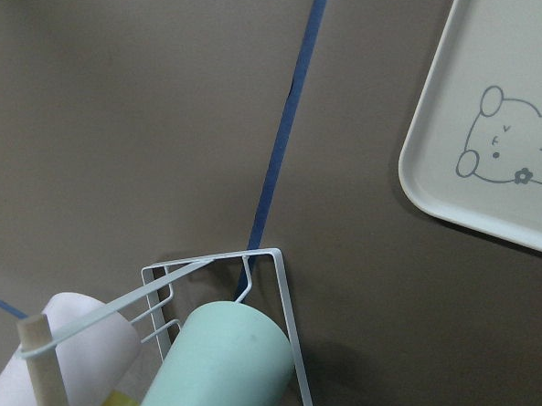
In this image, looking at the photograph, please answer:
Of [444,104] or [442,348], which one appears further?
[442,348]

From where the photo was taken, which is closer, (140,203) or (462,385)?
(462,385)

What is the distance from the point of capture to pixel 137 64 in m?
0.365

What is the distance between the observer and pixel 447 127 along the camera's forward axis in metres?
0.281

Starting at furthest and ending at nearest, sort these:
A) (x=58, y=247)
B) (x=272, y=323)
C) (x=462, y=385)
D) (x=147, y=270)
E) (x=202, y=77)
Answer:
(x=58, y=247) → (x=147, y=270) → (x=202, y=77) → (x=462, y=385) → (x=272, y=323)

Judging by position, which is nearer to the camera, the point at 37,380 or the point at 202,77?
the point at 37,380

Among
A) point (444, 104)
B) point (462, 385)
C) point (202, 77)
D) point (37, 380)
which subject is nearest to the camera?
point (37, 380)

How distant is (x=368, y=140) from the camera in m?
0.303

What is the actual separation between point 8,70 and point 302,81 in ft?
1.003

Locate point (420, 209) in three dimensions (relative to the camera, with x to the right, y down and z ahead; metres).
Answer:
(0.104, 0.004, 0.296)

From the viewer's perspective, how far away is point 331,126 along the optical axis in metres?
0.312

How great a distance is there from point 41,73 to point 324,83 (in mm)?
278

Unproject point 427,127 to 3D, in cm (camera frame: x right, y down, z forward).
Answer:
(10.4, -5.1, 28.5)

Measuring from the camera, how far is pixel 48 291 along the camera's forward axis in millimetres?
438

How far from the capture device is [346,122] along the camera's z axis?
307 millimetres

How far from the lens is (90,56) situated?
38.2 cm

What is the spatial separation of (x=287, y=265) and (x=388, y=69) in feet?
0.536

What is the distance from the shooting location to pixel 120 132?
0.380 m

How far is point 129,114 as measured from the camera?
0.374 meters

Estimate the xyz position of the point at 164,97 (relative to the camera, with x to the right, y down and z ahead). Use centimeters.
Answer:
(-9.0, -9.0, 35.9)

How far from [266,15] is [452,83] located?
14.3 centimetres

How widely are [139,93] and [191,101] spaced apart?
5.2 centimetres

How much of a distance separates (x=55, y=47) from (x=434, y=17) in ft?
1.083
